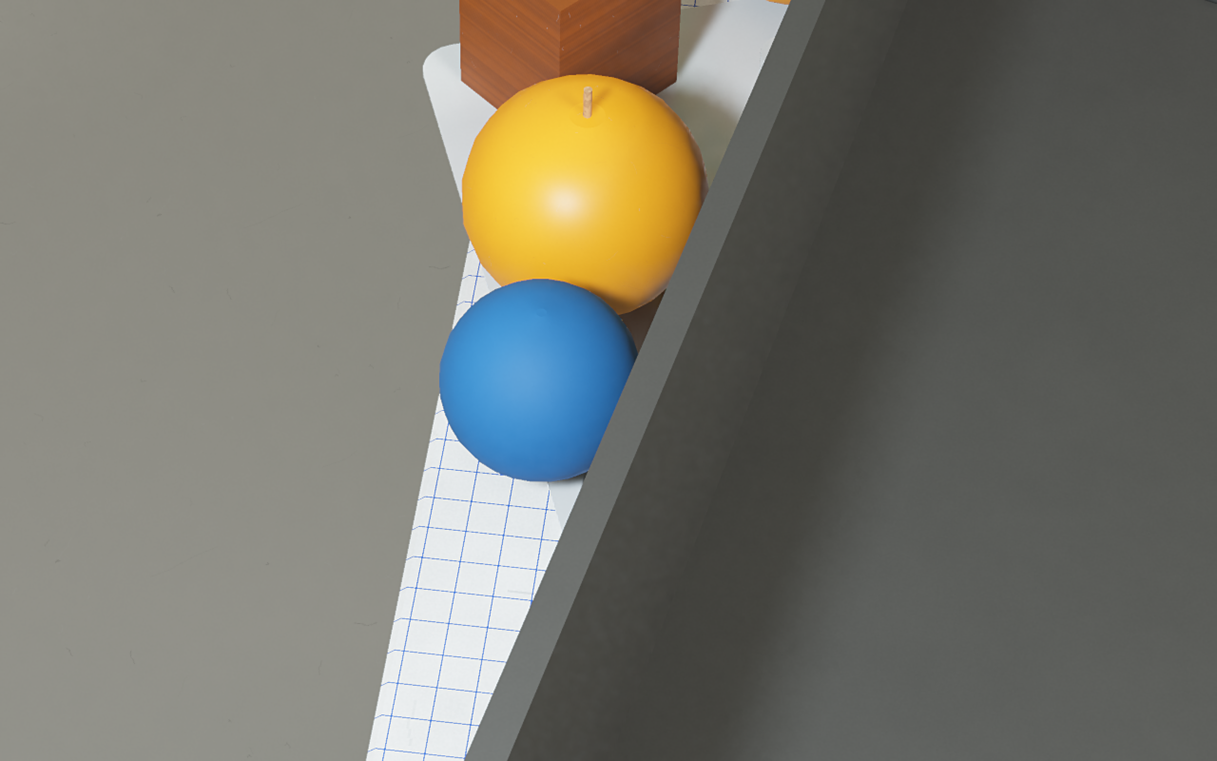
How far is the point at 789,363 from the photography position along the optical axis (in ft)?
2.933

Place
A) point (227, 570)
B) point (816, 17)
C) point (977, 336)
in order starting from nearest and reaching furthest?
point (816, 17), point (977, 336), point (227, 570)

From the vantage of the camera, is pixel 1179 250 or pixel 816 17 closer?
pixel 816 17

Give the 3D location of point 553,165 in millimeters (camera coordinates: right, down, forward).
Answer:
(-16, -61, 859)

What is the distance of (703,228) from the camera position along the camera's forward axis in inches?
30.24

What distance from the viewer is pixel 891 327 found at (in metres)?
0.904

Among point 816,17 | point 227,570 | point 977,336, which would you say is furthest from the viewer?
point 227,570

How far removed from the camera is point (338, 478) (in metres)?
1.902

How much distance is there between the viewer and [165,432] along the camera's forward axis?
1.923 meters

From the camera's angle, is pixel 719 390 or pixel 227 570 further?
pixel 227 570

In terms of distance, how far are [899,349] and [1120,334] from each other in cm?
6.7

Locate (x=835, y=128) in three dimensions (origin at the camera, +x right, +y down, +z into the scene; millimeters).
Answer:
(68, -76, 909)

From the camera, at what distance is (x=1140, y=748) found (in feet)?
2.654

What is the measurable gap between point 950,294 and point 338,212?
3.861 ft

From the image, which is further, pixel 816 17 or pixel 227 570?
pixel 227 570

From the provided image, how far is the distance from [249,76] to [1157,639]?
4.573 feet

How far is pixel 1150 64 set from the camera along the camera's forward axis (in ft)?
3.219

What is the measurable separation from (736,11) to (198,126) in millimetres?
1155

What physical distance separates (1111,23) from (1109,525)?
21.0cm

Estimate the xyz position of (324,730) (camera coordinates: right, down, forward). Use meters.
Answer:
(-0.167, 0.206, 1.780)

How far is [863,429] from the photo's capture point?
2.882ft

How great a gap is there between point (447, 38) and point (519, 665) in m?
1.521

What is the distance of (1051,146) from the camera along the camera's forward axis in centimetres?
95.6
